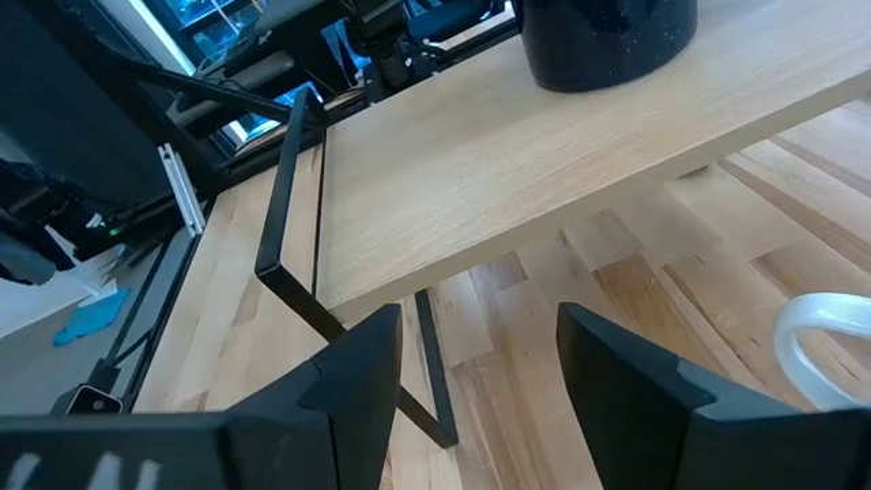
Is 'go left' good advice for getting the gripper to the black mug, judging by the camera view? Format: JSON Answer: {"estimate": "no"}
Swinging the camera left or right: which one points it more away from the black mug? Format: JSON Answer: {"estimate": "left"}
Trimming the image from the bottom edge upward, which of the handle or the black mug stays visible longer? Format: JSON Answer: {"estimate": "the black mug"}
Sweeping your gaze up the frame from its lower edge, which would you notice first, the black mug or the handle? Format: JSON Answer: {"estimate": "the handle"}
